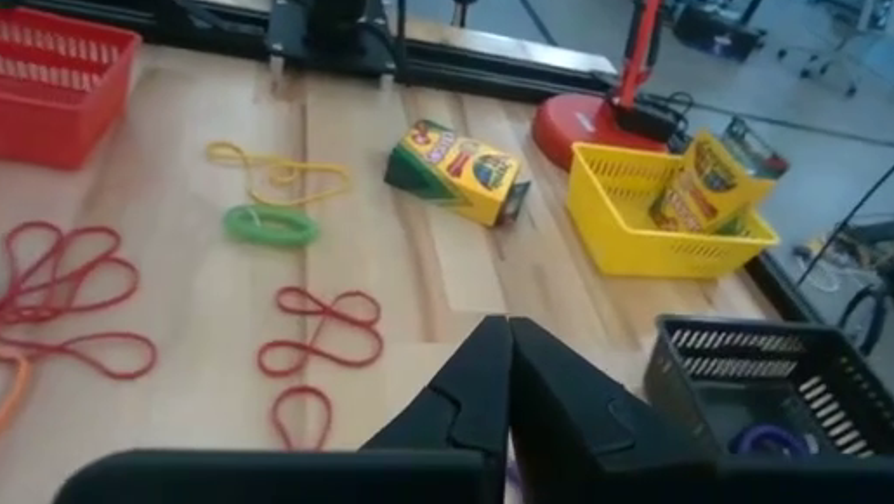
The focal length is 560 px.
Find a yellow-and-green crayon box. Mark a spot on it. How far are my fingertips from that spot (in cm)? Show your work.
Where the fingertips would meet: at (517, 339), depth ≈ 10.9 cm
Yellow-and-green crayon box: at (445, 167), depth ≈ 44.8 cm
Ahead = object depth − fingertip depth = 44.8 − 10.9 = 33.9 cm
Right of the fingertips ≈ -2.5 cm
Down from the fingertips ≈ -7.8 cm
Straight-line distance = √(ahead² + right² + down²) = √(33.9² + (-2.5)² + (-7.8)²) = 34.9 cm
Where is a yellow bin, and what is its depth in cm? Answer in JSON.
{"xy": [618, 176], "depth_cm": 50.4}
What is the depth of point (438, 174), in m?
0.443
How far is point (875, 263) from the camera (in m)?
2.366
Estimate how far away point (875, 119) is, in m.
3.892
